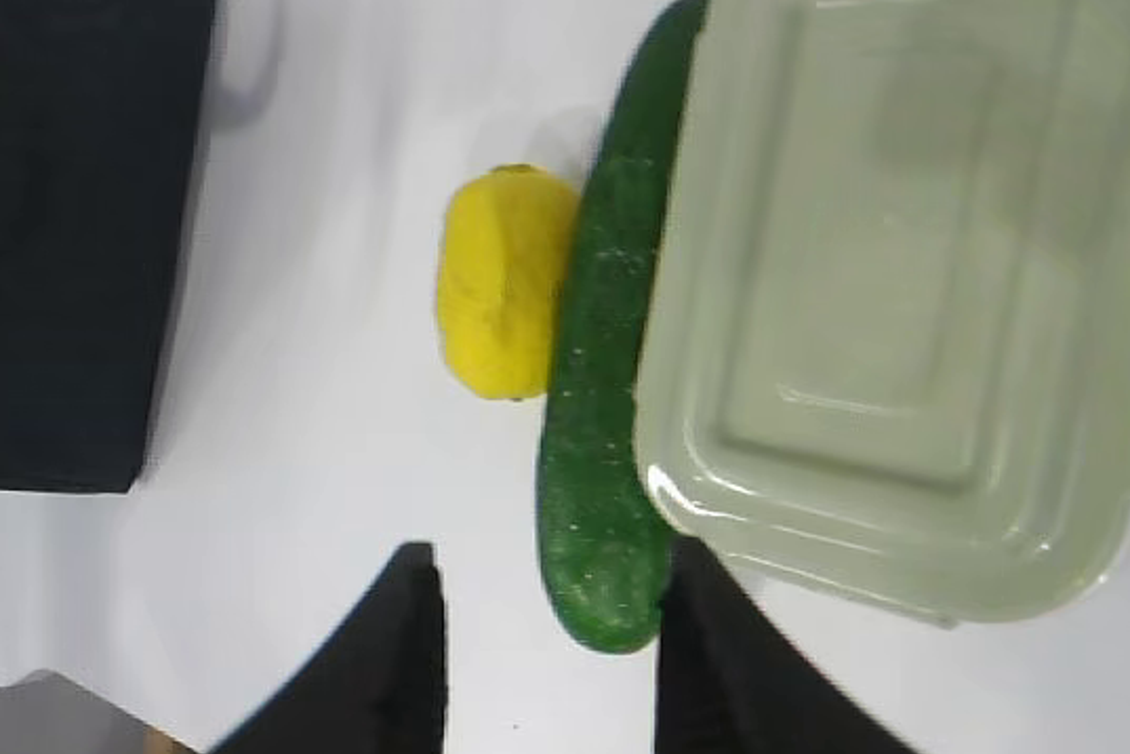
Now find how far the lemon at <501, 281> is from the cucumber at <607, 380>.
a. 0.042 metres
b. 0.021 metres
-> a
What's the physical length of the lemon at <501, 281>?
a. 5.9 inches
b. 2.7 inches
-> b
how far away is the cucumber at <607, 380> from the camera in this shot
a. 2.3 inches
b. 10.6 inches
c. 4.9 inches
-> b
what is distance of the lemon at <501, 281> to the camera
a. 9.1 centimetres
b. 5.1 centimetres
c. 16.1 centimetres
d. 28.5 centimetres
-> d
